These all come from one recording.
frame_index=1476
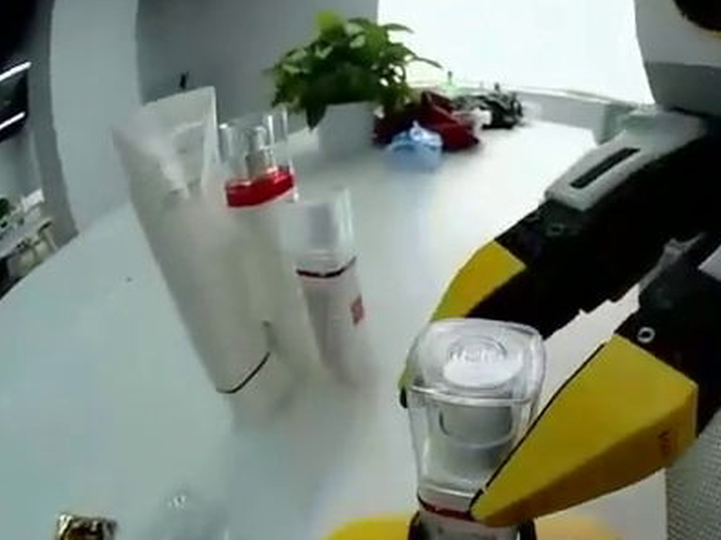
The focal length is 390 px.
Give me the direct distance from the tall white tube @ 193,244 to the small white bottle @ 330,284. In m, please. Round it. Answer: Approximately 0.07 m.
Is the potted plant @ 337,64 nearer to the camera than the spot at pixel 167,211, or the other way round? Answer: The spot at pixel 167,211.
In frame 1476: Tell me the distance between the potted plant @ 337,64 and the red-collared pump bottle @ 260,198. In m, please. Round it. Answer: Approximately 0.75 m.
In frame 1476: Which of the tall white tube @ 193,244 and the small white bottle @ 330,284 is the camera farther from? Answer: The small white bottle.
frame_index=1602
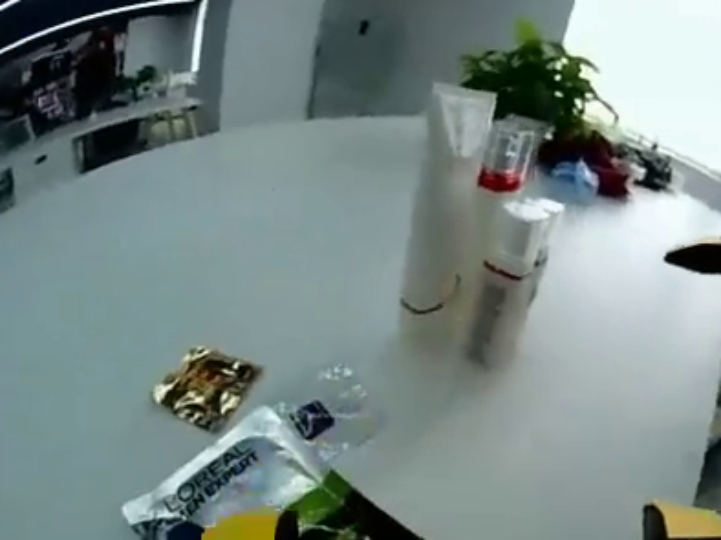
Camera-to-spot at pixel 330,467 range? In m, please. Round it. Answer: Approximately 0.20 m.
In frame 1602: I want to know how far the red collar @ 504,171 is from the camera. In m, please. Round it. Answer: Approximately 0.26 m.
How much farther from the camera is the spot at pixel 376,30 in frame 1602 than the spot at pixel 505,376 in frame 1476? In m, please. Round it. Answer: 2.68 m.
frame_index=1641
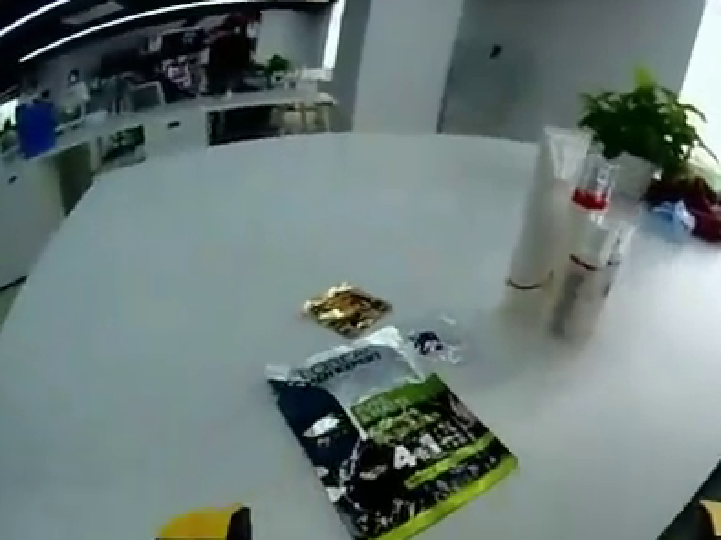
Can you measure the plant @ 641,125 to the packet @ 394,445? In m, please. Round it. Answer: Approximately 0.99 m.
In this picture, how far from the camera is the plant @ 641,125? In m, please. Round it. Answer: Approximately 0.76 m.
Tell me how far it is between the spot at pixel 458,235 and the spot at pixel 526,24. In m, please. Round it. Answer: Approximately 3.02 m.
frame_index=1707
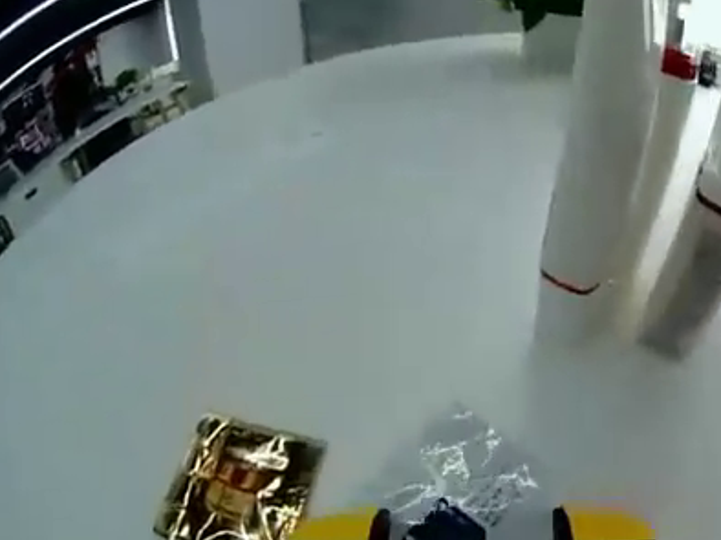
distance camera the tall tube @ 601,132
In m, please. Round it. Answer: Approximately 0.10 m.
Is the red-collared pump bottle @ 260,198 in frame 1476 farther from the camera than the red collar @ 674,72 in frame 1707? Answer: Yes.
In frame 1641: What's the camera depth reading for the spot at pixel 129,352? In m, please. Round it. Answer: Approximately 0.31 m.
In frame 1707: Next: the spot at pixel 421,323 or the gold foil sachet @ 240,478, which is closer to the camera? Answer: The gold foil sachet @ 240,478.
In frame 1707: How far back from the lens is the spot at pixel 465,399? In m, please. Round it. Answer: Approximately 0.15 m.
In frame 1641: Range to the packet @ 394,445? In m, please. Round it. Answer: Approximately 0.23 m.
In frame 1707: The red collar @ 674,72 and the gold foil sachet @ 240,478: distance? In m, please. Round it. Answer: Approximately 0.24 m.
